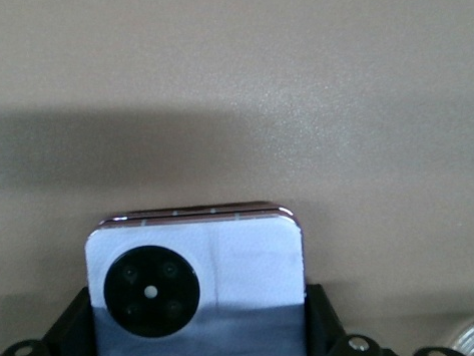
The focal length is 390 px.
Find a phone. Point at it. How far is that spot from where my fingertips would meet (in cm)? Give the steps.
Where the fingertips would meet: at (203, 296), depth ≈ 16.4 cm
Phone: at (196, 288), depth ≈ 12.8 cm
Forward = object depth - fingertip depth = 12.8 - 16.4 = -3.6 cm
Right of the fingertips ≈ 0.0 cm
Down from the fingertips ≈ -1.6 cm
Straight-line distance = sqrt(forward^2 + right^2 + down^2) = sqrt((-3.6)^2 + 0.0^2 + (-1.6)^2) = 3.9 cm
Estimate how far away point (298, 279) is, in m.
0.131
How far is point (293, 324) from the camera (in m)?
0.132
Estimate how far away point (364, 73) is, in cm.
15.2
